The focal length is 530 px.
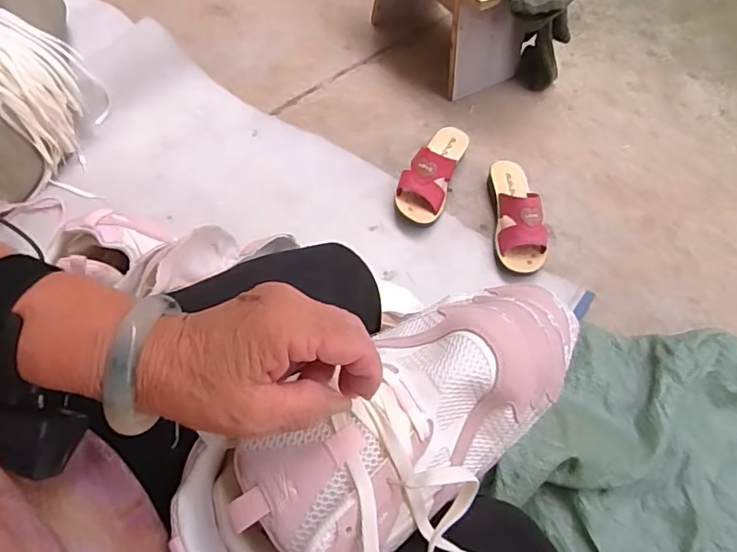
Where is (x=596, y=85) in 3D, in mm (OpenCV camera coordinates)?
(483, -405, 1126)

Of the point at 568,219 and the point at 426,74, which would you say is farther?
the point at 426,74

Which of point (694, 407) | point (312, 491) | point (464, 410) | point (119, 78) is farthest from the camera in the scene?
point (119, 78)

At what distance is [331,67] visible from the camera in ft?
3.63

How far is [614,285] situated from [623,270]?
3.5 centimetres

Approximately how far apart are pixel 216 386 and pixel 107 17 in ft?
3.90

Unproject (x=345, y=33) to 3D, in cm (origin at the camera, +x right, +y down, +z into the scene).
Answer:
(-5.1, -53.3, 116.8)

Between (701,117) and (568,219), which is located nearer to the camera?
(568,219)

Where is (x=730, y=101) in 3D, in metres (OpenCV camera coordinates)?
(0.763, -0.368, 1.119)

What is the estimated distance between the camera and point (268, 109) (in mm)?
1043

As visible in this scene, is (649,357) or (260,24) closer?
(649,357)

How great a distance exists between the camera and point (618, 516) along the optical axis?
0.70 meters

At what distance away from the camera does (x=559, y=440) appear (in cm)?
66.0

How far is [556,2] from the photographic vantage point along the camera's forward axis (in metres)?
0.88

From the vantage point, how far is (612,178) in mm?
994

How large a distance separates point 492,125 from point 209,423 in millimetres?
941

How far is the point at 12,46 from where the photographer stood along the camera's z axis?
83.3cm

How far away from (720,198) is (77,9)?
52.49 inches

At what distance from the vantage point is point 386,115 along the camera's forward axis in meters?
1.04

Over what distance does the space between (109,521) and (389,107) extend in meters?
0.91

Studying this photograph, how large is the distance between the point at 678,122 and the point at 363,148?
2.163 feet

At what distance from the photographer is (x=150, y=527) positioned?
1.005 ft

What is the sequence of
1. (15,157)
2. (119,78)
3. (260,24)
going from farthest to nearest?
1. (260,24)
2. (119,78)
3. (15,157)
